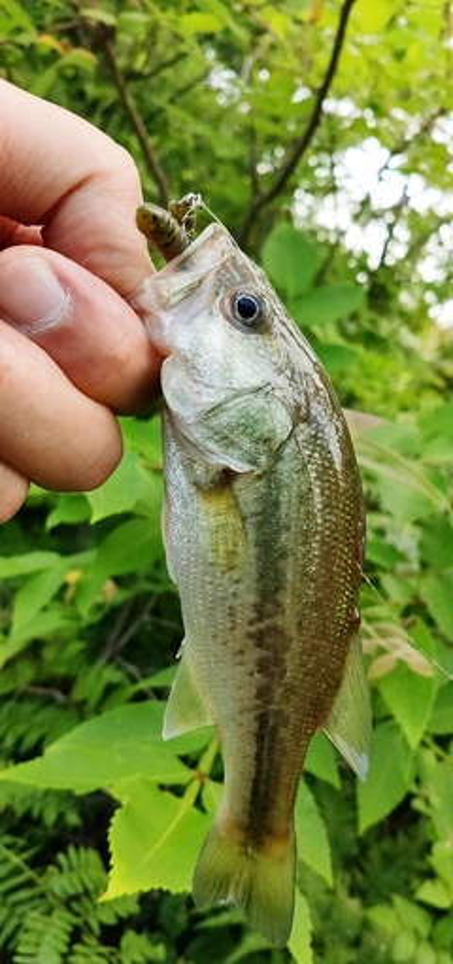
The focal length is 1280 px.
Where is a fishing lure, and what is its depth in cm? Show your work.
Location: (168, 225)
Edge pixels: (150, 241), (201, 197)
Apparent span = sqrt((201 - 150)**2 + (241 - 197)**2) = 67 px
Real span ~ 1.3 cm
Depth = focal length * real span / apparent span = 1280 * 1.3 / 67 = 24.8 cm
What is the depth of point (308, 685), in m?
0.287
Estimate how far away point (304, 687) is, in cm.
28.7
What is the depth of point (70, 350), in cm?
25.9
